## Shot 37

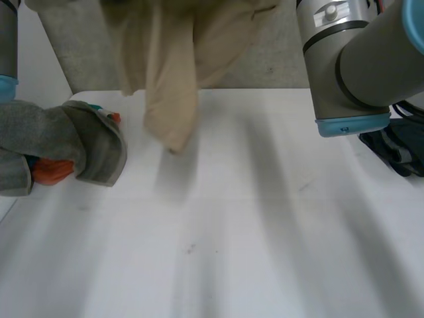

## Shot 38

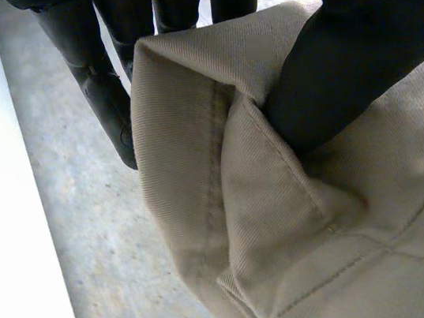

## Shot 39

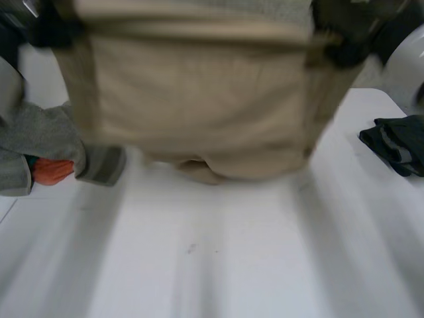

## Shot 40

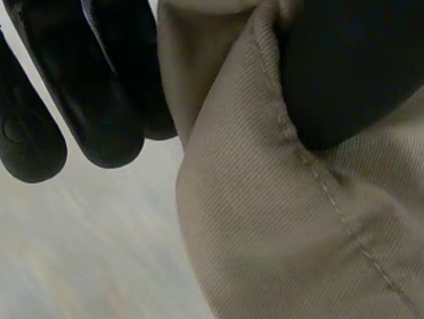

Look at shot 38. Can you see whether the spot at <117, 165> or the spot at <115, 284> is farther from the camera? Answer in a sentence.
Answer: Between the spot at <115, 284> and the spot at <117, 165>, the one that lies farther from the camera is the spot at <117, 165>.
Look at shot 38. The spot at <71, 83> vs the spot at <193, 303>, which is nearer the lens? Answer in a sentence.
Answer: Comparing how far the spot at <71, 83> and the spot at <193, 303> are from the camera, the nearer is the spot at <193, 303>.
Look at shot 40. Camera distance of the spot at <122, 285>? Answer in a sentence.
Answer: Relative to the camera, the spot at <122, 285> sits at a depth of 667 millimeters.
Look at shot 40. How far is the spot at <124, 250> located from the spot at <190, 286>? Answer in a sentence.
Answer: Taking depth into account, the spot at <124, 250> and the spot at <190, 286> are 99 millimeters apart.
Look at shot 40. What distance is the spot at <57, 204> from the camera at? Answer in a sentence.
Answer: Relative to the camera, the spot at <57, 204> sits at a depth of 687 millimeters.
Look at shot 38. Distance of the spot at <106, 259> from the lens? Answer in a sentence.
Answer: The z-distance from the camera to the spot at <106, 259> is 607 millimeters.
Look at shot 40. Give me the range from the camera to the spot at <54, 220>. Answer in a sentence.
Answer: The z-distance from the camera to the spot at <54, 220> is 681 millimeters.
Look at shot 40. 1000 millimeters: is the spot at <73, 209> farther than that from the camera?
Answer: nope
